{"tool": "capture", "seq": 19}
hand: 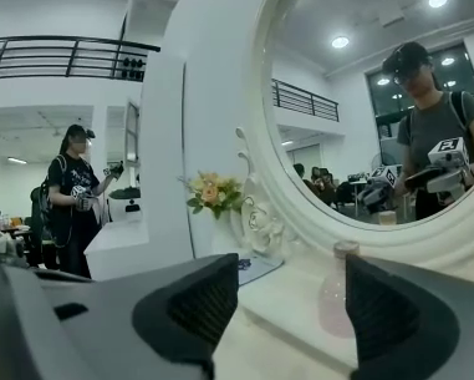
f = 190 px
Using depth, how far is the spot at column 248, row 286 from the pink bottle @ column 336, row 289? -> approximately 0.180 metres
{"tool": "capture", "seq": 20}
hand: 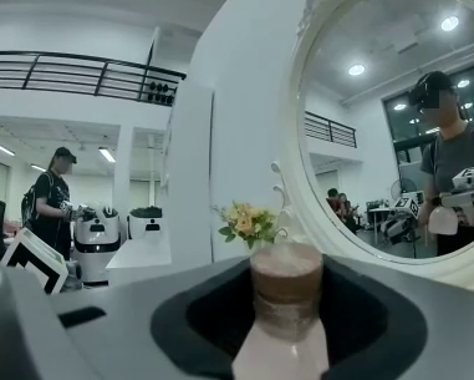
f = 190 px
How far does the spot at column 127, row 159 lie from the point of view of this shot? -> approximately 2.864 metres
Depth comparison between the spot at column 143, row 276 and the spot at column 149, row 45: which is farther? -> the spot at column 149, row 45
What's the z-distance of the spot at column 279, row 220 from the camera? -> approximately 0.473 metres
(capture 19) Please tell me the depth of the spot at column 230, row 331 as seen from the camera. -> approximately 0.328 metres
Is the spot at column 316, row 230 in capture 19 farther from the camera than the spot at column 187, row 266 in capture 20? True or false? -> false
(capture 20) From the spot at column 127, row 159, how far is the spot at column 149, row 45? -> approximately 2.785 metres
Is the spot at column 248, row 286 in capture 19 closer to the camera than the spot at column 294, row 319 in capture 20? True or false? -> false
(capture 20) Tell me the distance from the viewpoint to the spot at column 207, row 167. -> approximately 1.209 metres
